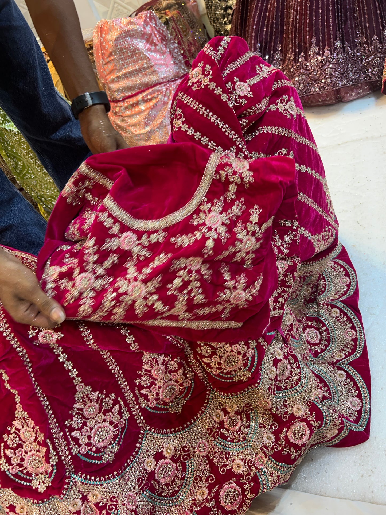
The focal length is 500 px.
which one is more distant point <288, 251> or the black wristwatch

The black wristwatch is further.

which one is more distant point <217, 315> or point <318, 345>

Point <318, 345> is further.

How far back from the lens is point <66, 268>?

About 24 inches.

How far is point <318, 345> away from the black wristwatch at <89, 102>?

About 23 inches, straight-line.

